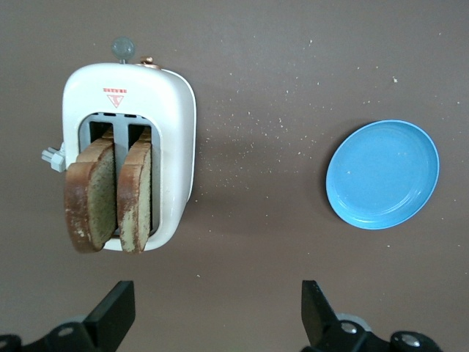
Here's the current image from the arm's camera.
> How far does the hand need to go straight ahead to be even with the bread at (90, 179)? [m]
0.100 m
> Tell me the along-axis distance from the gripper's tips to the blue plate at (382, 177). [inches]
13.6 in
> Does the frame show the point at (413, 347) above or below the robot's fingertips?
Below
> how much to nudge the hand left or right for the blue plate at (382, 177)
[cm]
Right: 26.9 cm
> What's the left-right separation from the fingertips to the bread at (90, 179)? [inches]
Left: 4.9 in
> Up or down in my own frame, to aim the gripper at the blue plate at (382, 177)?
Up
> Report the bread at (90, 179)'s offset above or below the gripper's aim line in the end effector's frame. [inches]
Up: 2.1 in
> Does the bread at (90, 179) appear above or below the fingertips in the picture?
Above
